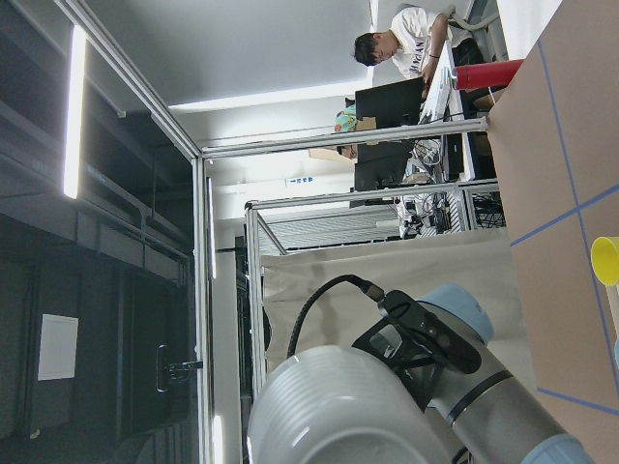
how far away is the spot at <495, 123> from the spot at <340, 385>
a: 2770 millimetres
b: 1272 millimetres
Answer:
b
How far does the camera sit from the spot at <515, 23>?
a: 1336 millimetres
b: 4769 millimetres
c: 2524 millimetres
Answer:
a
I need to know: is the spot at <543, 297> nearer the camera than the spot at <305, 409> is?
a: No
b: Yes
Answer:
a
Tell me the distance from the viewpoint to the spot at <495, 123>.
a: 6053 millimetres
b: 2189 millimetres
c: 1317 millimetres
d: 3640 millimetres
Answer:
c
How much farther into the scene does the spot at <540, 178> lie than the spot at <340, 385>?
a: 840 millimetres
b: 1473 millimetres
Answer:
a
distance camera the spot at <463, 81>
a: 648 millimetres
b: 335 millimetres
c: 1254 millimetres
Answer:
c
